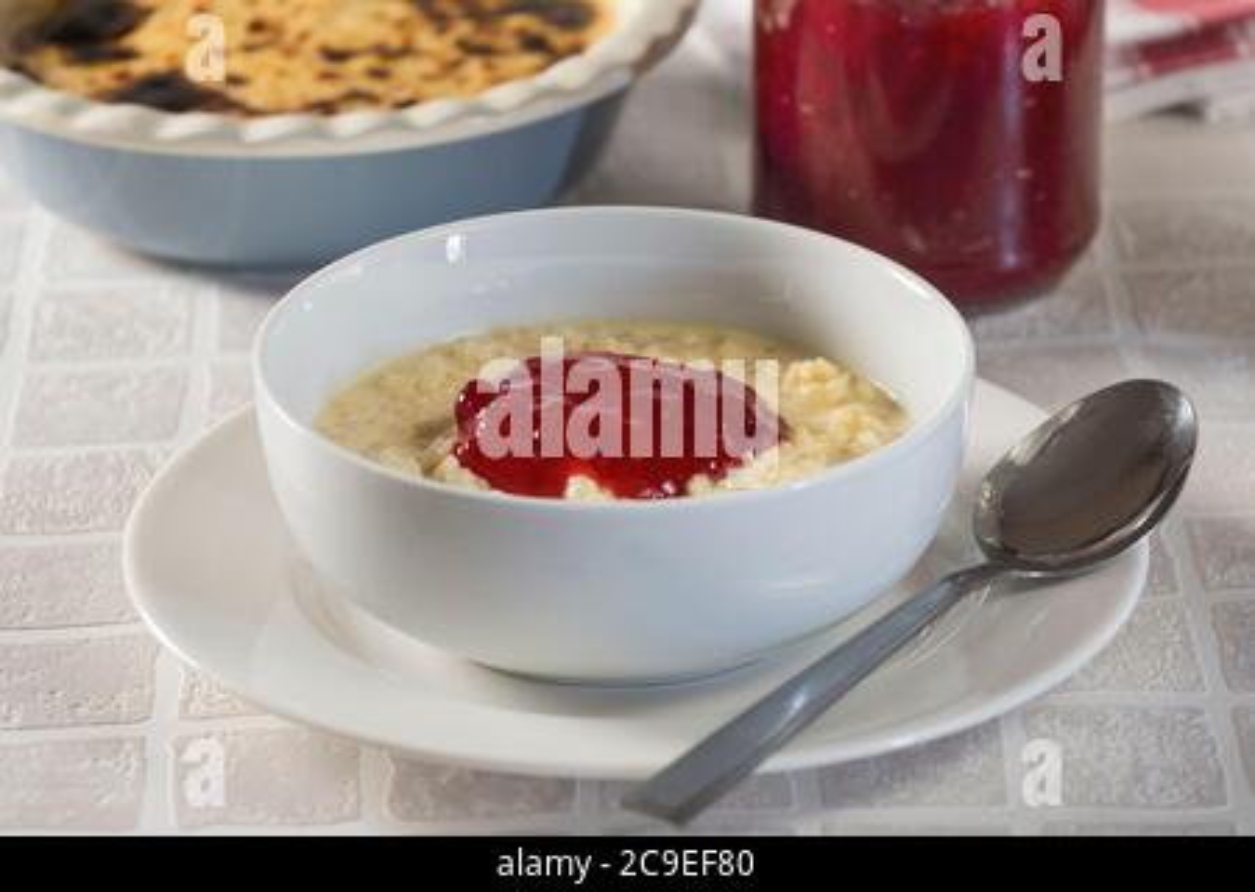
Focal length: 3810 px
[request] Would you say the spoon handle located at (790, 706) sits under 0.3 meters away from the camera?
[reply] nope
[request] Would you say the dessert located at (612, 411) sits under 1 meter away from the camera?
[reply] yep
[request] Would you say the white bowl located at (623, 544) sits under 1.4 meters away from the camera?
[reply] yep
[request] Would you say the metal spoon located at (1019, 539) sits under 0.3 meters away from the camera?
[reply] nope
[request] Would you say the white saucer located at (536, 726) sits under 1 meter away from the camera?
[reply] yep
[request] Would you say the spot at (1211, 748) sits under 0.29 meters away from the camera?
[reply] nope
